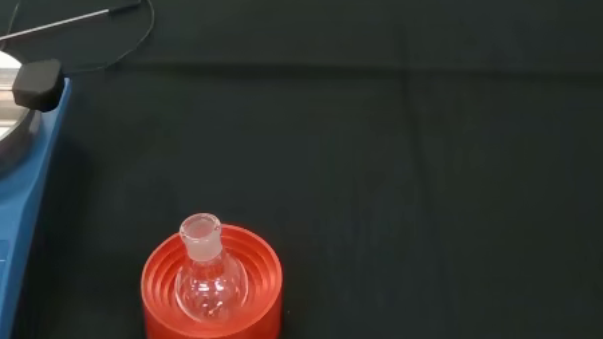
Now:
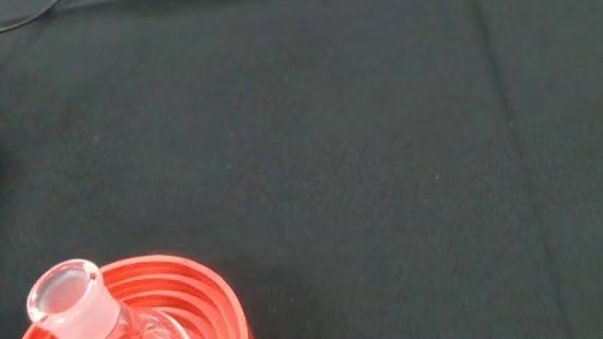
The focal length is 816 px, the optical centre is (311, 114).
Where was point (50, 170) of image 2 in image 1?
[127, 170]
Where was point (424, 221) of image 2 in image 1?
[370, 233]
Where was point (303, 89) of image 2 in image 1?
[297, 144]
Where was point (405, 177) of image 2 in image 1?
[360, 206]
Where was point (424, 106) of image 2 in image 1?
[373, 166]
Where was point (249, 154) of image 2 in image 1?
[262, 179]
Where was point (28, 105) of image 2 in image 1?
[107, 125]
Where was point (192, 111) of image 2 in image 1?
[223, 147]
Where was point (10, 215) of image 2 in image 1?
[102, 195]
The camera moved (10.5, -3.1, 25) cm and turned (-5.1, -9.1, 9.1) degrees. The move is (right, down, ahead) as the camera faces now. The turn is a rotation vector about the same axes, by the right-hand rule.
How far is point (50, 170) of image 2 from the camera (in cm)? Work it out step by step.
Same point in image 1: (127, 170)
Lens distortion: small
Without the rotation = (127, 170) rotated by (5.1, 9.1, -9.1) degrees = (265, 115)
Disparity in x = 265 - 50 = 215 px
Pixels from centre = 265 - 311 = -46 px
Depth = (focal length × move right - pixels from centre × move ahead) / disparity = (816 × 10.5 - (-46) × 25) / 215 = (8568 - (-1150)) / 215 = 9718 / 215 = 45.2 cm
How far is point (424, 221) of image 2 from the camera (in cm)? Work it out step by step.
Same point in image 1: (370, 233)
Lens distortion: small
Without the rotation = (370, 233) rotated by (5.1, 9.1, -9.1) degrees = (514, 140)
Disparity in x = 514 - 424 = 90 px
Pixels from centre = 514 - 311 = 203 px
Depth = (focal length × move right - pixels from centre × move ahead) / disparity = (816 × 10.5 - 203 × 25) / 90 = (8568 - 5075) / 90 = 3493 / 90 = 38.8 cm
